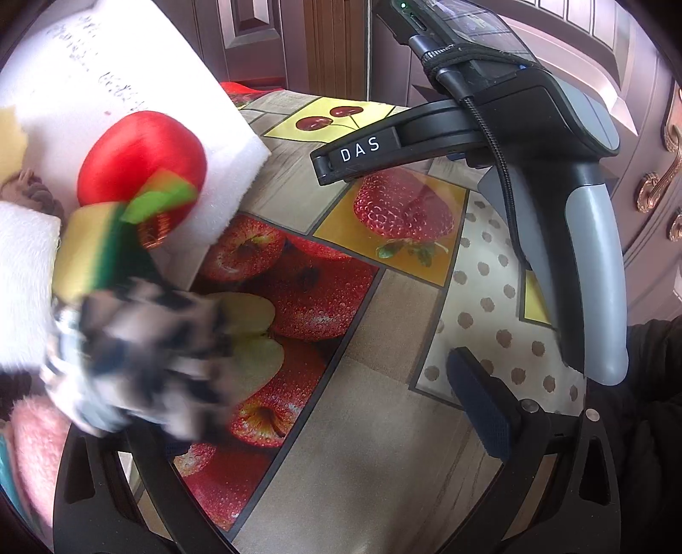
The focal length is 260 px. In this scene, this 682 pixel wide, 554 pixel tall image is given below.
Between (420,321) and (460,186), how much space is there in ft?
0.409

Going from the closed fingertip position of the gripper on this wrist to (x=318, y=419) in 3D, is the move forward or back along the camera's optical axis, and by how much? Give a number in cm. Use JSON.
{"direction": "back", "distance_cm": 3.2}

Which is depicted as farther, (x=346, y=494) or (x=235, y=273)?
(x=235, y=273)

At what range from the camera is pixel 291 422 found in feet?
0.321

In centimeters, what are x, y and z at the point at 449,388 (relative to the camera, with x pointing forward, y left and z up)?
(10.3, -5.0, -4.9)

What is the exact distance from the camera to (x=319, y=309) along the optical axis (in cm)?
12.8

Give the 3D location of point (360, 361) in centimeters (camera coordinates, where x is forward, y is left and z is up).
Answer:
(11.3, -1.0, -3.7)

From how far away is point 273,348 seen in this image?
116mm

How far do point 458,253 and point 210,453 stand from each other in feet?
0.552

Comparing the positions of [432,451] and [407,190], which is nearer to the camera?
[432,451]

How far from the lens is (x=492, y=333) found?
11.6 centimetres

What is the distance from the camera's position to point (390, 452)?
89 mm

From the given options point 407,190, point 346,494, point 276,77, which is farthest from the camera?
point 276,77

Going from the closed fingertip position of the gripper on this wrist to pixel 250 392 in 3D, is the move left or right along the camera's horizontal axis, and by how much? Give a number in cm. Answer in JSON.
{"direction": "left", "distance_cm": 3.8}

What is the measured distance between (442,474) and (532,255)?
0.104 metres

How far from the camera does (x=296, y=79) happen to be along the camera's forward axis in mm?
513

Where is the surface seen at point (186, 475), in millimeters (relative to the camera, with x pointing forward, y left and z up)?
(79, 69, -90)

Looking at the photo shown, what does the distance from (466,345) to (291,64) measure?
69.5 centimetres

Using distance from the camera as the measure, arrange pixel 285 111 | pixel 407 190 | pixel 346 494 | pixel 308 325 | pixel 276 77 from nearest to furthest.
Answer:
1. pixel 346 494
2. pixel 308 325
3. pixel 407 190
4. pixel 285 111
5. pixel 276 77

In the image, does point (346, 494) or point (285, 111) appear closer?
point (346, 494)

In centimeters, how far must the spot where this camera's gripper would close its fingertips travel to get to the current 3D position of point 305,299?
2.9

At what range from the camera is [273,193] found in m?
0.176

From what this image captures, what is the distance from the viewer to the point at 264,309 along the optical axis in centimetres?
12.7

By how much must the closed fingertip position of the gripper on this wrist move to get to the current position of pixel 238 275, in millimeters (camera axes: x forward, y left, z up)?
(7, 54, 36)

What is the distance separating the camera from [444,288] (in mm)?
132

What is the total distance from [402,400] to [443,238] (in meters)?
0.100

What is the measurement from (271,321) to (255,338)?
11mm
